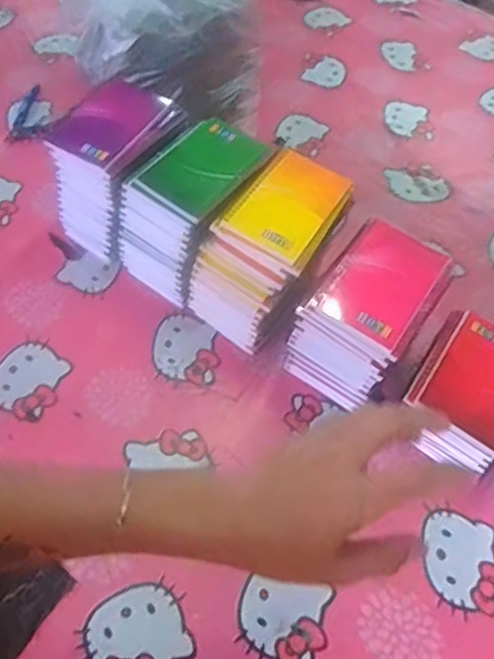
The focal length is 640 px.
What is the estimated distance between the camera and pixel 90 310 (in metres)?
0.713

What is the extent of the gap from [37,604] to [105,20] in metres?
0.660

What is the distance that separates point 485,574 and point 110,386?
1.255ft

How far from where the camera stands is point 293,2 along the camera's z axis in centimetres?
110.1

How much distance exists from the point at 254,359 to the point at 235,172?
0.203m

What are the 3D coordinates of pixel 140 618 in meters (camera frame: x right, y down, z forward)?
(-0.091, 0.238, 0.565)

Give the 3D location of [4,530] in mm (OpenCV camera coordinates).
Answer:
(-139, 114, 372)

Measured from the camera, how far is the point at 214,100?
854 mm

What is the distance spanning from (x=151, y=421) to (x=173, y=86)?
446 millimetres

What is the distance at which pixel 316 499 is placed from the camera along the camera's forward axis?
395mm

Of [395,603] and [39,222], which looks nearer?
[395,603]

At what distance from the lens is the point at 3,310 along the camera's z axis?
69.4cm

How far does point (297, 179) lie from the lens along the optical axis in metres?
0.653

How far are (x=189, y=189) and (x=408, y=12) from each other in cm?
76.5

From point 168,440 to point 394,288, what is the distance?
0.260 m

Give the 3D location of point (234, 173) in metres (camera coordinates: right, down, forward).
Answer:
(-0.013, -0.158, 0.639)

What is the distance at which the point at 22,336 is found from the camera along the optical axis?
0.679 metres

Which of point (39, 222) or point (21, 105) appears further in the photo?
point (21, 105)

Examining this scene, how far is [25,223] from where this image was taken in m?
0.762

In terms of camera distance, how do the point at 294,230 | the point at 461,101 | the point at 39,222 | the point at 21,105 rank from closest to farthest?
the point at 294,230 < the point at 39,222 < the point at 21,105 < the point at 461,101

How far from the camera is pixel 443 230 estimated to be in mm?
844

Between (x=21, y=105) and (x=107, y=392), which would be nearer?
(x=107, y=392)

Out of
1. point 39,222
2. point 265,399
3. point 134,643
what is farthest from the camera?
point 39,222
